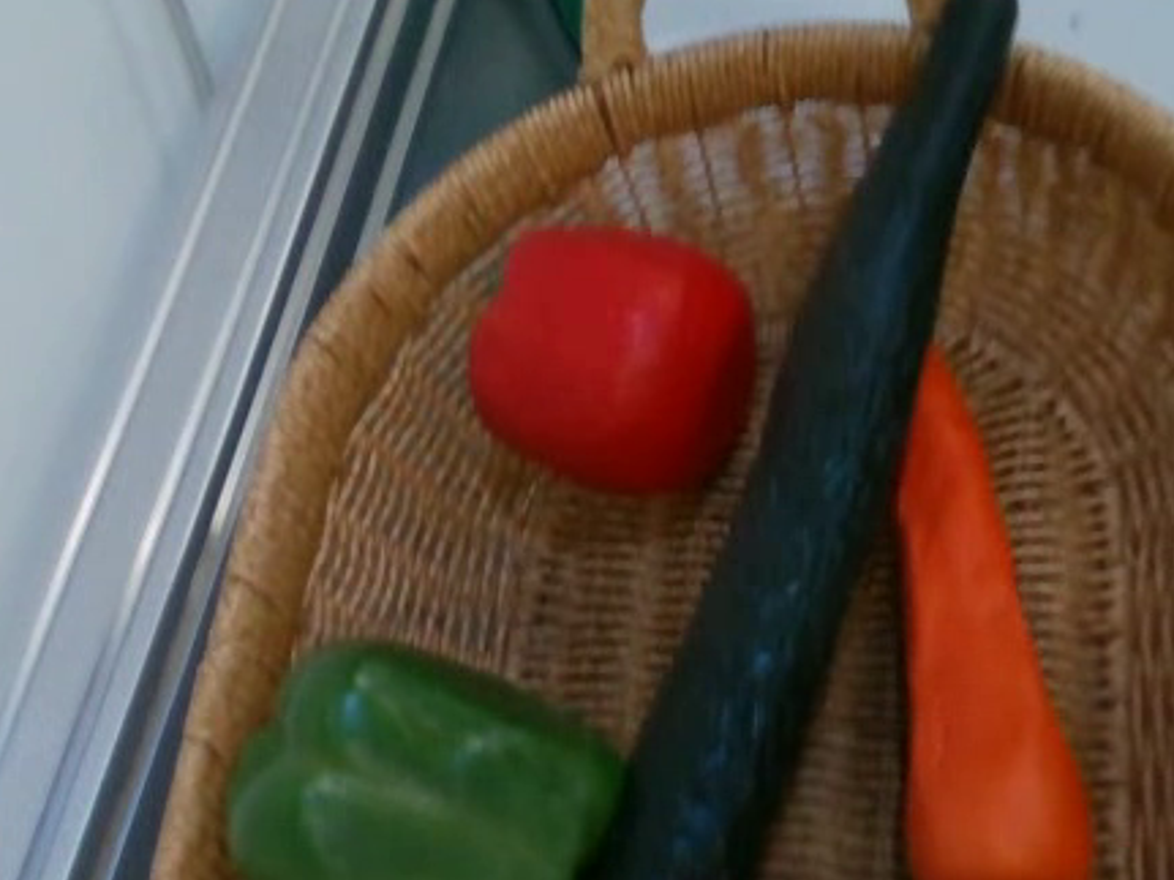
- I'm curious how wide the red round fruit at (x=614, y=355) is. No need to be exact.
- 8cm
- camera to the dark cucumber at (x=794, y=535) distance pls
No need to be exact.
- 40cm
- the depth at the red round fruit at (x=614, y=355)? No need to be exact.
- 42cm
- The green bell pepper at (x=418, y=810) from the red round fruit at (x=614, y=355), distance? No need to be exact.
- 13cm
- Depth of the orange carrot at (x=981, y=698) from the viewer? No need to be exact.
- 38cm
